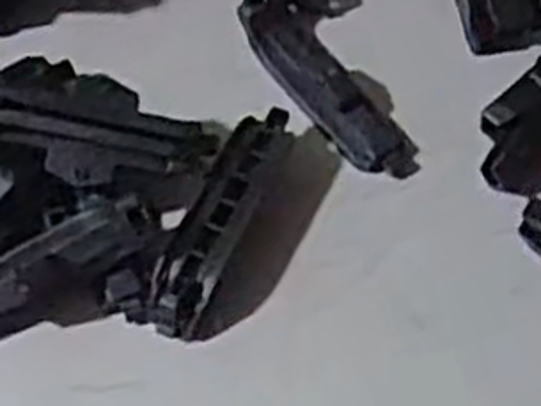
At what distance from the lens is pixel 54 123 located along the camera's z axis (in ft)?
1.15

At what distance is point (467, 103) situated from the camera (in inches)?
15.28

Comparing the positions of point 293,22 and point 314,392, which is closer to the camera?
point 314,392

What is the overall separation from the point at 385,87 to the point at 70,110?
0.344 feet

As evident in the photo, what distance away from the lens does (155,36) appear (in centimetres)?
40.8

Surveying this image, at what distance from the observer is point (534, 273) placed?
0.36m

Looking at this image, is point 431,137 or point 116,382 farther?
point 431,137

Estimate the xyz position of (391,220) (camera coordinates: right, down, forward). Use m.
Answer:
(0.037, 0.005, 0.368)

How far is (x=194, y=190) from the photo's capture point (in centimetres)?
35.7

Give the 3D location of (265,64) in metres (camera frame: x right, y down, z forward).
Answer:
(-0.002, -0.045, 0.393)

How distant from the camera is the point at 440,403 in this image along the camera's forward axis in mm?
340

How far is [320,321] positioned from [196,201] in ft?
0.17

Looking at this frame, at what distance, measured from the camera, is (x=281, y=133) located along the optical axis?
36.8 centimetres

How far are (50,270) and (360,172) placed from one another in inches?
3.95

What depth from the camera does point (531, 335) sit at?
0.35 meters

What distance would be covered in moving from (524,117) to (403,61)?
51 mm

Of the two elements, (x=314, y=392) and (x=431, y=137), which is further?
(x=431, y=137)

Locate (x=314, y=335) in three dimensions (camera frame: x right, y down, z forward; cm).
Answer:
(1.3, 3.9, 35.2)

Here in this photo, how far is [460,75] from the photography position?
39.4 centimetres

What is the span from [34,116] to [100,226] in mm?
37

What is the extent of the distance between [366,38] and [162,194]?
0.10 m
